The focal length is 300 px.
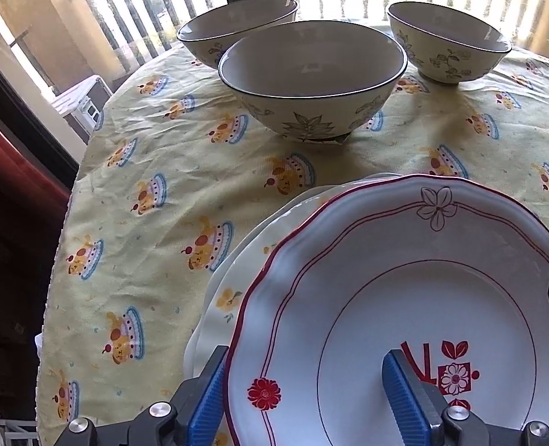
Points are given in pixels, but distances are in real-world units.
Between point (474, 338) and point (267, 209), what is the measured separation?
0.485 feet

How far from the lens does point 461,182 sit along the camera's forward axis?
0.116m

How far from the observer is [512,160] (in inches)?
7.53

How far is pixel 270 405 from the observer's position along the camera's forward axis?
94 millimetres

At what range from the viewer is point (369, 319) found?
11.7 centimetres

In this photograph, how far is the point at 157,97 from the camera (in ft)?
1.030

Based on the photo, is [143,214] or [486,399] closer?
[486,399]

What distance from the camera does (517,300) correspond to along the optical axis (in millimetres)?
104

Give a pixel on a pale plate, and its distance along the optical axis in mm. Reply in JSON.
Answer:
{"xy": [229, 296], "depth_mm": 132}

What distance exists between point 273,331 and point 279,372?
0.016m

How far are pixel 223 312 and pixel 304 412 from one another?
0.057m

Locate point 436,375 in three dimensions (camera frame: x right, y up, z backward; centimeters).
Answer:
(7.1, -6.6, -10.4)

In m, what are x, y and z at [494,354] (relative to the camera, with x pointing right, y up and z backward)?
(0.103, -0.058, -0.101)

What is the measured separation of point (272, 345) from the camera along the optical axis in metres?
0.102

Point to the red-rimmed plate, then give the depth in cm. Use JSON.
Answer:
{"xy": [403, 325], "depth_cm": 11.5}

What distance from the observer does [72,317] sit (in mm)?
184

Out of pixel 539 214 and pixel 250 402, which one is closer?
pixel 250 402

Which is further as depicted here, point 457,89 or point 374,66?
point 457,89
